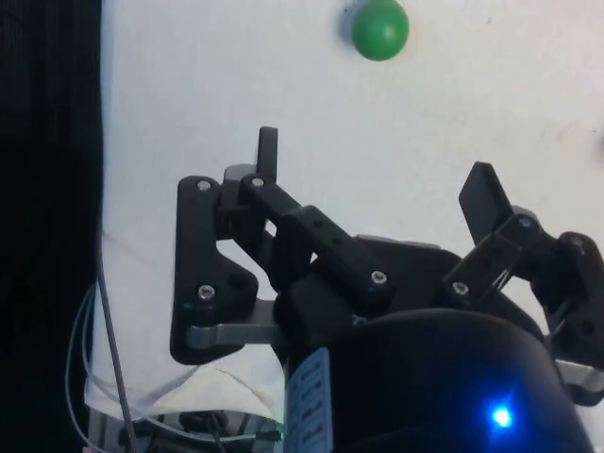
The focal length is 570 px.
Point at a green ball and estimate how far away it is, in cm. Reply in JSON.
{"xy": [380, 24], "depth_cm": 41.6}
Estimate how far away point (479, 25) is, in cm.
45.9
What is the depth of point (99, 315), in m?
0.689
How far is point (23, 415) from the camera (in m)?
1.002
